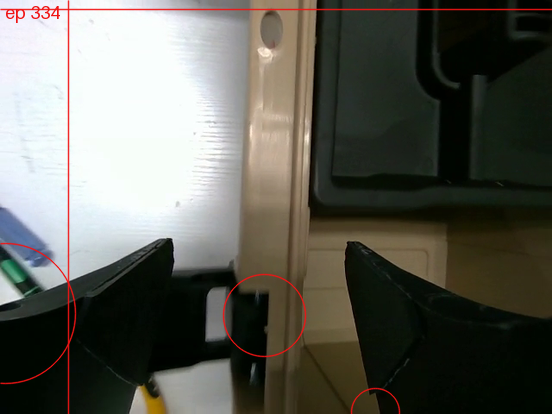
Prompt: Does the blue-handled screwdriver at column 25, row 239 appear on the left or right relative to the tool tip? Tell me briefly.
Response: Left, I think.

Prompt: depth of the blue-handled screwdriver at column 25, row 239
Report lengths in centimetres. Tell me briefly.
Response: 26.2 centimetres from the camera.

